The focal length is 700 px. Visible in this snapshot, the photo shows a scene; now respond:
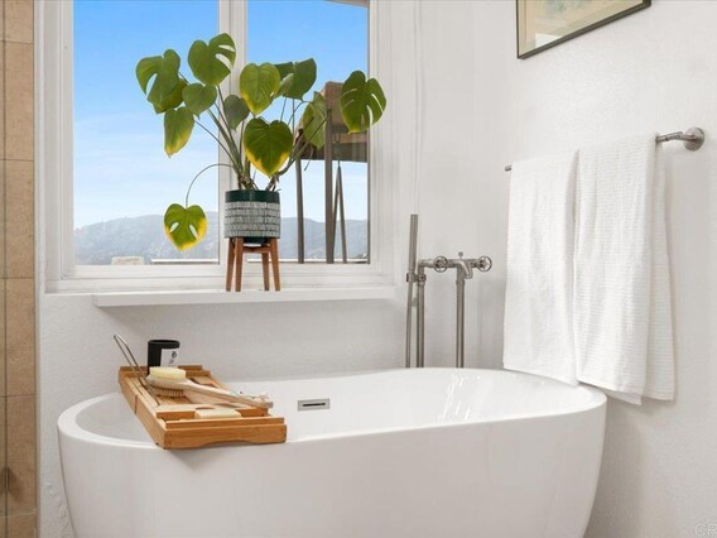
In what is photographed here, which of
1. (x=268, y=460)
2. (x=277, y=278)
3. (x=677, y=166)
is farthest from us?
(x=277, y=278)

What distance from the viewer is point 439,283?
269 centimetres

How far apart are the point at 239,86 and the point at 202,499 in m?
1.37

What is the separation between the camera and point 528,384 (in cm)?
221

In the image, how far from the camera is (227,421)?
143cm

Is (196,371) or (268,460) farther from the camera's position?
(196,371)

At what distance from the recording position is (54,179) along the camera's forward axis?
2.20m

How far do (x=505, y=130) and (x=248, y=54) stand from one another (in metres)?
0.98

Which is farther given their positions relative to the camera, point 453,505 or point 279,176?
point 279,176

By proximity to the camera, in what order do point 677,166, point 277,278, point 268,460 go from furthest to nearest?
point 277,278 → point 677,166 → point 268,460

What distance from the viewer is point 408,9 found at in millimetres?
2682

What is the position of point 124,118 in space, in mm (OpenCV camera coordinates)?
(-788, -507, 2346)

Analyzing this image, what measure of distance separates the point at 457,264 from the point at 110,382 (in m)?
1.21

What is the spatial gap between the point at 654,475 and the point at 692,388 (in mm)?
295

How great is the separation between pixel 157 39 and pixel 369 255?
1081 mm

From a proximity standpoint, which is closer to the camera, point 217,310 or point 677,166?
point 677,166

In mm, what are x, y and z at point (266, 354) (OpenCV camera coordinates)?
(-314, 292, 2398)

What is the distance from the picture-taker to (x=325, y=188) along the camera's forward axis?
8.64 ft

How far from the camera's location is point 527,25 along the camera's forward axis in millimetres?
2470

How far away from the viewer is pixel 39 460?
2.05 meters

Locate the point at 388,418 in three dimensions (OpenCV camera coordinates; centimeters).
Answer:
(10, 50, 233)

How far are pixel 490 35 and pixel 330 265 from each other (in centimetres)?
108

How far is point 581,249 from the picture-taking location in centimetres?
206
